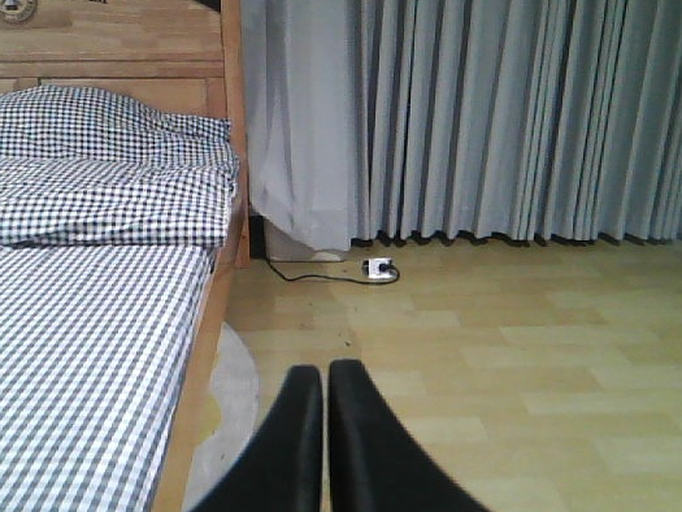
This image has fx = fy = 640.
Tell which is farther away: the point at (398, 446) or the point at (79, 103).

point at (79, 103)

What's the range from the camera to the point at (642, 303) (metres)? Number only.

2.32

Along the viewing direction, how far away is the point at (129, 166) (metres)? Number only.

1.74

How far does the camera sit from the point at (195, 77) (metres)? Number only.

2.24

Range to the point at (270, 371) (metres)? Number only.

1.86

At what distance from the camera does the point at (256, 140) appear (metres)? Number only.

2.42

